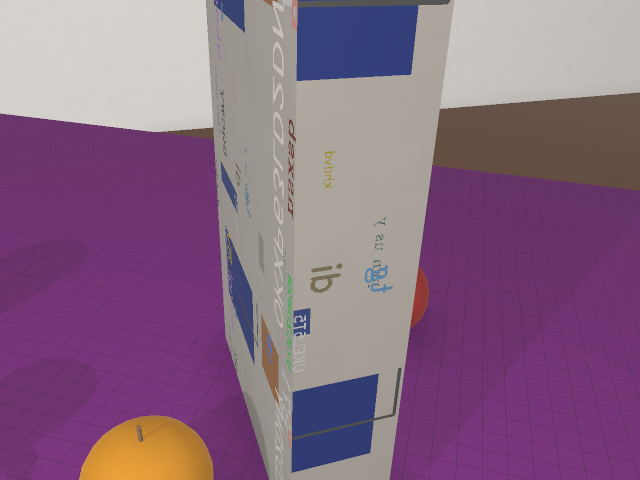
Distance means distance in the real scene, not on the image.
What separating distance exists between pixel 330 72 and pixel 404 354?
0.143m

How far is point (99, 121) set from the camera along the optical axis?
118.25 inches

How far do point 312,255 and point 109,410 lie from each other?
10.09 inches

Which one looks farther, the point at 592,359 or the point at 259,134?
the point at 592,359

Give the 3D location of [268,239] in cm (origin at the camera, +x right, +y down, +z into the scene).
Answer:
(-2.4, 0.0, 28.0)

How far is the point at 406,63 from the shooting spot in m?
0.212

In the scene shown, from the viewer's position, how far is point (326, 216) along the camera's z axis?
23.3cm

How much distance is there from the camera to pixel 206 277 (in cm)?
56.7

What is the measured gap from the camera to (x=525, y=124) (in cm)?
343.2

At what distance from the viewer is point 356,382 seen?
284mm

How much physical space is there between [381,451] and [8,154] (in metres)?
0.711

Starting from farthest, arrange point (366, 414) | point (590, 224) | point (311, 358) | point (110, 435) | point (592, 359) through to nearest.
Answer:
1. point (590, 224)
2. point (592, 359)
3. point (110, 435)
4. point (366, 414)
5. point (311, 358)

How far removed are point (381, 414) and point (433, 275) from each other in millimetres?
298

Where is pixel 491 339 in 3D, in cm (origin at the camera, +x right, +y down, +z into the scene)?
(14.4, 8.3, 50.1)

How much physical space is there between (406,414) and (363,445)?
123 mm

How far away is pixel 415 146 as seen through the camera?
0.230 m

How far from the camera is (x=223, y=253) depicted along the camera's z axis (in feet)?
1.432

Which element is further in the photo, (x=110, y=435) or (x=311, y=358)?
(x=110, y=435)

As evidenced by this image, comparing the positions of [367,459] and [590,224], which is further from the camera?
[590,224]

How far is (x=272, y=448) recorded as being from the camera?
1.133 feet

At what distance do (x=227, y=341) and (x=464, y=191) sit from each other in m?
0.401

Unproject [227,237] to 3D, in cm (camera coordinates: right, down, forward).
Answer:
(-6.3, -0.2, 40.6)

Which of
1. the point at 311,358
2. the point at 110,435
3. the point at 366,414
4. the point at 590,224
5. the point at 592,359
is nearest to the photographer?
the point at 311,358
